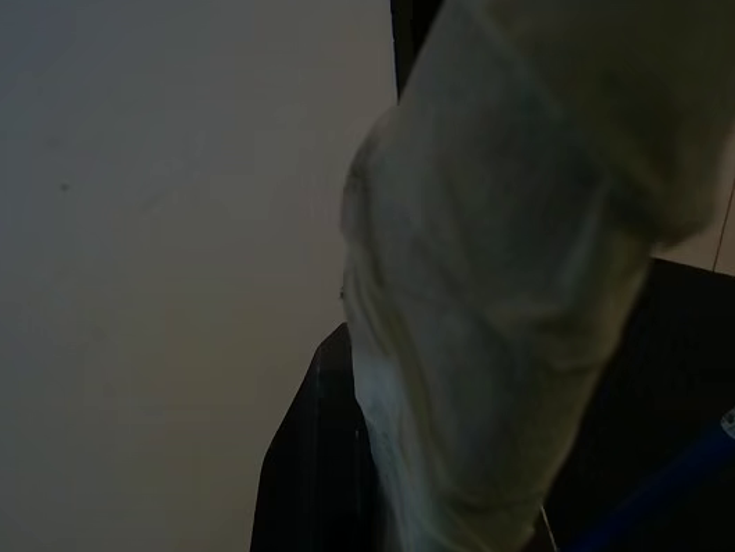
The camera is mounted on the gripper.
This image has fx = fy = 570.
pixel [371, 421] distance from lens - 6.5 cm
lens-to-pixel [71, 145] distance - 28.5 cm
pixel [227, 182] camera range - 38.2 cm
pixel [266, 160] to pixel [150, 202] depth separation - 7.4 cm
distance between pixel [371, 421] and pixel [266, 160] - 36.6 cm
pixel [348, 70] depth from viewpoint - 45.7 cm
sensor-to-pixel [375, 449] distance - 6.5 cm
